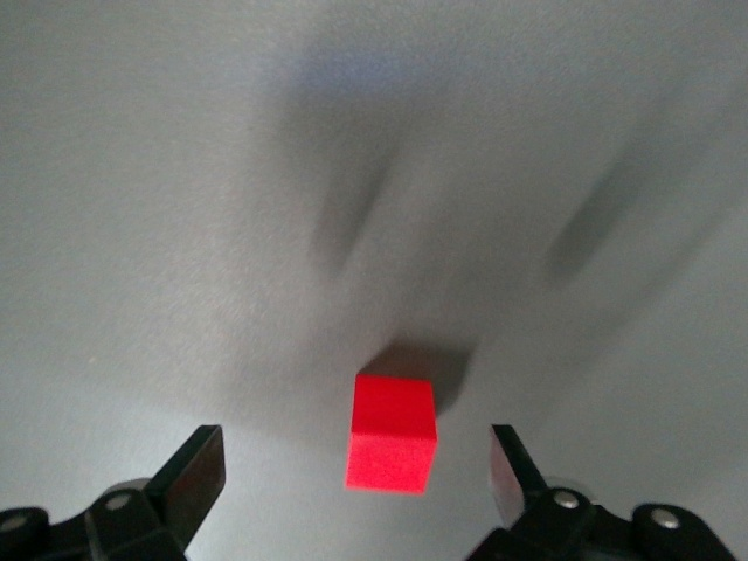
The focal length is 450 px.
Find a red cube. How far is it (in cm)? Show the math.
Location: (395, 448)
Opposite edges: (388, 491), (400, 376)
Span in the image = √((400 − 388)² + (491 − 376)²) = 116 px
Actual span ≈ 4.9 cm
Depth = focal length × actual span / span in the image = 450 × 4.9 / 116 = 19.0 cm
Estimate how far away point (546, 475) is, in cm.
24.0
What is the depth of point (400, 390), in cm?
20.1
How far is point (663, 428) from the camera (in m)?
0.219
